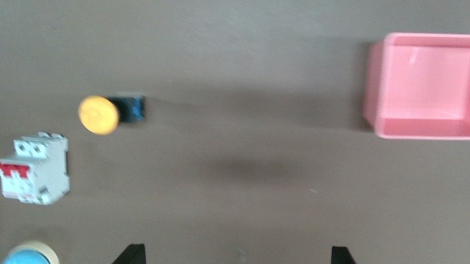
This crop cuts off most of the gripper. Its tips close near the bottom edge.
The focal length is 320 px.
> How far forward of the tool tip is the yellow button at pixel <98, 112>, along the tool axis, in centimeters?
16 cm
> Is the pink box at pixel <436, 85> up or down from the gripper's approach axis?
Up
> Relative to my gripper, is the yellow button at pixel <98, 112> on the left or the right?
Left
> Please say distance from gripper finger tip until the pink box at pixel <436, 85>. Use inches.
14 in
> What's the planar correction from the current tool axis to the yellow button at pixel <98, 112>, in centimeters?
Left: 15 cm; up: 7 cm
